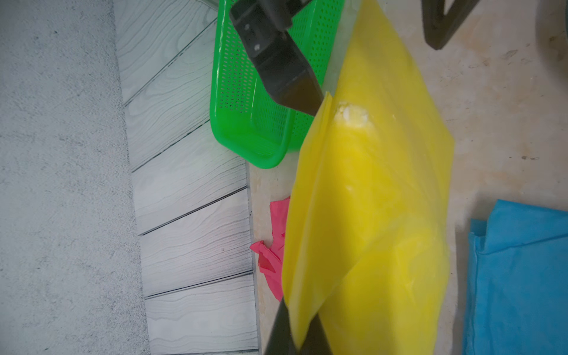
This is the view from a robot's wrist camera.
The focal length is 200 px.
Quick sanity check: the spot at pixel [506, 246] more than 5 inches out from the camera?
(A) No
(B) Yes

(B) Yes

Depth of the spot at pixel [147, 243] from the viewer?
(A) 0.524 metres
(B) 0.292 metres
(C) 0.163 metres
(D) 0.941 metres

(A) 0.524 metres

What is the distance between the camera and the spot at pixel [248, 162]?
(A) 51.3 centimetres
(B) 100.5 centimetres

(A) 51.3 centimetres

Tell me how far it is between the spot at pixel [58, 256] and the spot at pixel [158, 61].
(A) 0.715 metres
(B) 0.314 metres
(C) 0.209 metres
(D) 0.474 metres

(D) 0.474 metres

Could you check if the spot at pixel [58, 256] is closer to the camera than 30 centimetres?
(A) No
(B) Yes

(A) No

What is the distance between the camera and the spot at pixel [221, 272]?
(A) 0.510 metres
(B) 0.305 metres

(A) 0.510 metres

